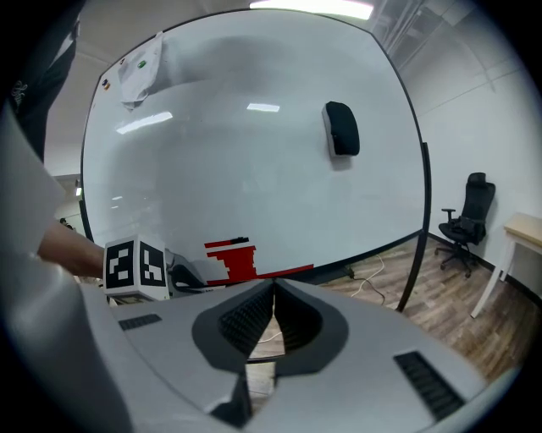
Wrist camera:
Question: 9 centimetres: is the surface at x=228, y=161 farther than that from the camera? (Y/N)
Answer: Y

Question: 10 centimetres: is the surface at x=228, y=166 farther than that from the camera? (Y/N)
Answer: Y

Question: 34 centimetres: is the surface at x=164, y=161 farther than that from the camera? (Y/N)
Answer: N

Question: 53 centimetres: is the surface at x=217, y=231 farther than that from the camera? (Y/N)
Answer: N

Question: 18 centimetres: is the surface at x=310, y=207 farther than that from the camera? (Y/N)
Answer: Y

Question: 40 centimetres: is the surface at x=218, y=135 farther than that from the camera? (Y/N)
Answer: N

